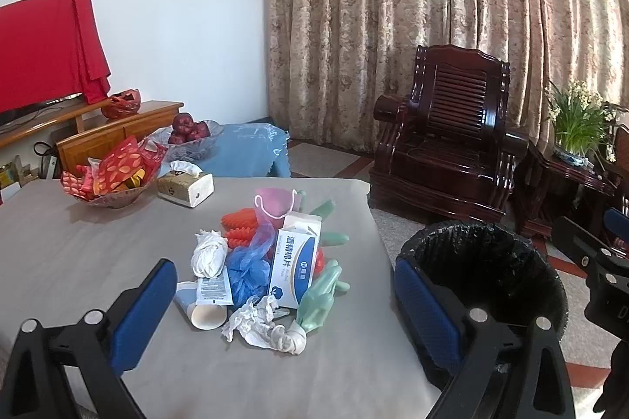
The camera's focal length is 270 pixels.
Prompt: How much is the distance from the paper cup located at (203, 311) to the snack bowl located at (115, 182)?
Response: I'd say 39.0 cm.

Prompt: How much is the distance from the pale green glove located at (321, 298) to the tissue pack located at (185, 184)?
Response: I'd say 40.0 cm.

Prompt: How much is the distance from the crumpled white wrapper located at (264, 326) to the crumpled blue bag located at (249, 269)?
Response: I'd say 7.8 cm.

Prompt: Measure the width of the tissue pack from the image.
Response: roughly 7.5 cm

